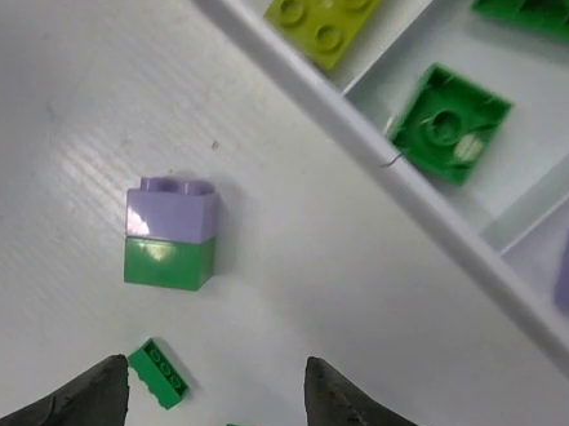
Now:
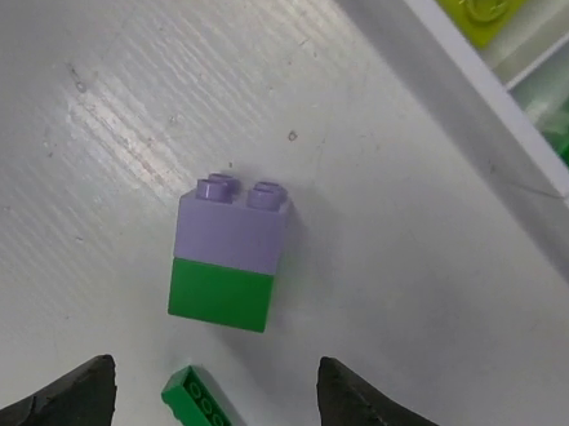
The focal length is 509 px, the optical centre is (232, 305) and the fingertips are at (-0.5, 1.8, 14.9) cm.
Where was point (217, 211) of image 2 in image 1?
[156, 199]
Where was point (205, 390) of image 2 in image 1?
[163, 356]
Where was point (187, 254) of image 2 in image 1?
[135, 233]
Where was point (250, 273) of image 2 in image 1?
[185, 243]
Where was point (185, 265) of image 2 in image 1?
[134, 241]
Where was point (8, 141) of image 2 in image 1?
[1, 165]
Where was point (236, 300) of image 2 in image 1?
[174, 266]
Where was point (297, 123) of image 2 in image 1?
[217, 135]
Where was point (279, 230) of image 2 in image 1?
[206, 211]
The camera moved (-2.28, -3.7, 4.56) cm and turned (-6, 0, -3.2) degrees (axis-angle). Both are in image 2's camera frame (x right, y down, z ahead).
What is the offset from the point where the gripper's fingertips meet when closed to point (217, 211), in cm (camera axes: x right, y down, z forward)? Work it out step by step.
In image 1: (156, 199)
Lens distortion: small
Without the rotation = (156, 199) rotated by (6, 0, 3.2) degrees = (162, 138)
Shift in y = 138 − 211 = -73 px
Pixels from centre = 138 − 305 = -167 px
Depth = (focal length × move down − pixels from centre × move ahead) / shift = (509 × (-3.7) − (-167) × 4.56) / (-73) = (-1883.3 − (-761.52)) / (-73) = -1121.78 / (-73) = 15.4 cm
Right of the camera = (x − centre x) × depth / focal length = (217 − 232) × 15.4 / 509 = -0.5 cm
Down from the camera = (y − centre y) × depth / focal length = (211 − 305) × 15.4 / 509 = -2.8 cm
Offset = (right, down, depth) − fingertips = (-0.5, -2.8, 15.4) − (-0.5, 1.8, 14.9) = (0.0, -4.6, 0.5) cm
Between the fingers? no
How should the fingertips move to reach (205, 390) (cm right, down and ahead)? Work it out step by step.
In image 1: (163, 356)
Lens distortion: small
Without the rotation = (163, 356) rotated by (6, 0, 3.2) degrees = (162, 299)
Shift in y = 299 − 390 = -91 px
Pixels from centre = 299 − 305 = -6 px
Depth = (focal length × move down − pixels from centre × move ahead) / shift = (509 × (-3.7) − (-6) × 4.56) / (-91) = (-1883.3 − (-27.36)) / (-91) = -1855.94 / (-91) = 20.4 cm
Right of the camera = (x − centre x) × depth / focal length = (205 − 232) × 20.4 / 509 = -1.1 cm
Down from the camera = (y − centre y) × depth / focal length = (390 − 305) × 20.4 / 509 = 3.4 cm
Offset = (right, down, depth) − fingertips = (-1.1, 3.4, 20.4) − (-0.5, 1.8, 14.9) = (-0.6, 1.6, 5.5) cm
Between the fingers? no
